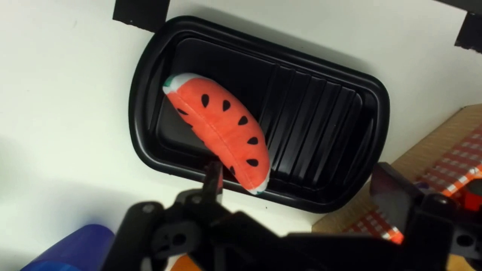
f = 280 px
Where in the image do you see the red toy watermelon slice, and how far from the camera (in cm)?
(226, 127), 25.5 cm

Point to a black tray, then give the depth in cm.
(226, 56), 28.1 cm

